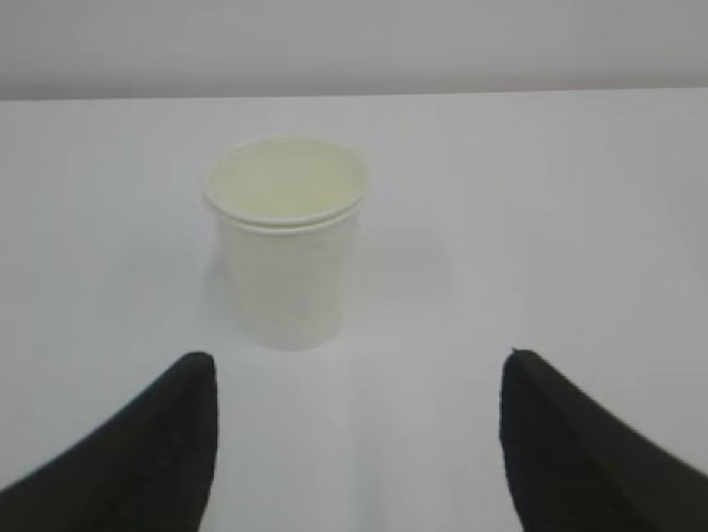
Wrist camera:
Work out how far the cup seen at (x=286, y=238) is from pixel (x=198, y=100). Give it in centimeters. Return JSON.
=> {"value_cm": 31.0}
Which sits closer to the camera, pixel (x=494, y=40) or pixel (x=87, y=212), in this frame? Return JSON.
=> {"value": "pixel (x=87, y=212)"}
